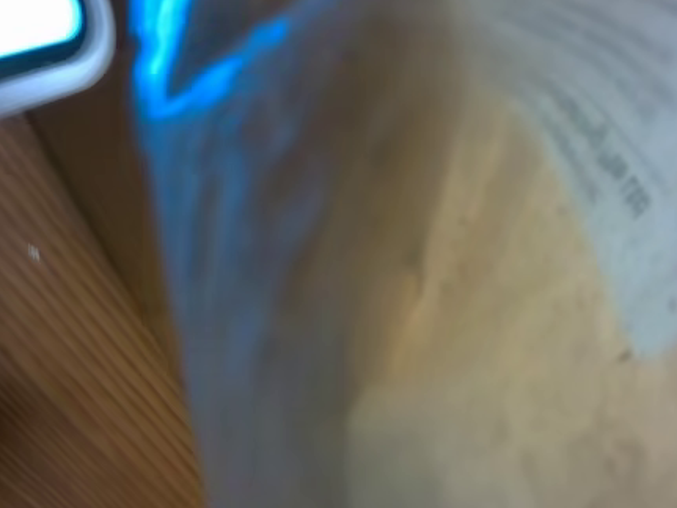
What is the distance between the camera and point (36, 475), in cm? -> Roughly 21 cm.
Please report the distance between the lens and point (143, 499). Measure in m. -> I'd say 0.27 m.
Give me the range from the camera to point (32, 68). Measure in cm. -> Maybe 13 cm.
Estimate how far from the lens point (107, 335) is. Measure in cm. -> It's roughly 26 cm from the lens.
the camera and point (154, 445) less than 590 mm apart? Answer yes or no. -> yes
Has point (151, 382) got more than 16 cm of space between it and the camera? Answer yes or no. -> yes
